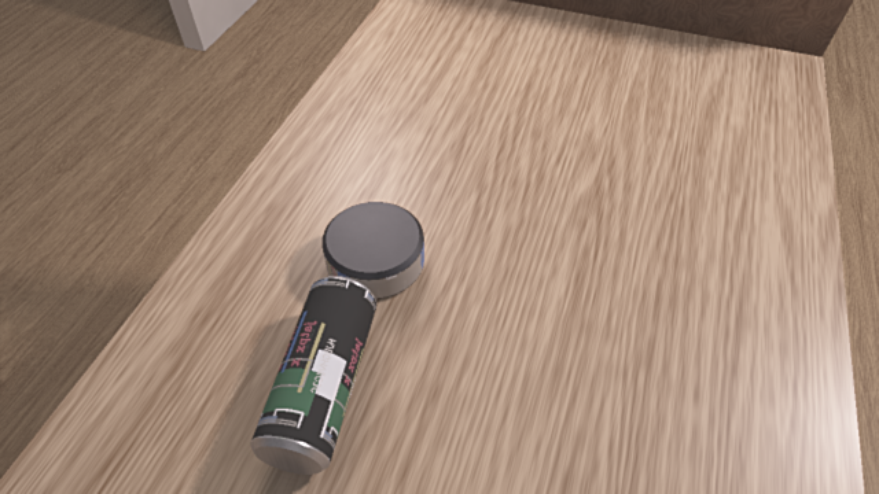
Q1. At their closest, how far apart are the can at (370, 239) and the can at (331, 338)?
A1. Around 1.3 cm.

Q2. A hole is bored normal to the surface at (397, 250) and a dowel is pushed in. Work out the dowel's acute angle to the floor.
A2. Around 90 deg.

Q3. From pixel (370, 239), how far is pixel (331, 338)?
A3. Around 10.7 cm.

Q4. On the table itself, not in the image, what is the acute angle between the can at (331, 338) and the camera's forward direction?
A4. Around 10 deg.

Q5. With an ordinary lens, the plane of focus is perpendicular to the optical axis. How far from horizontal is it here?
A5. Around 39 deg.

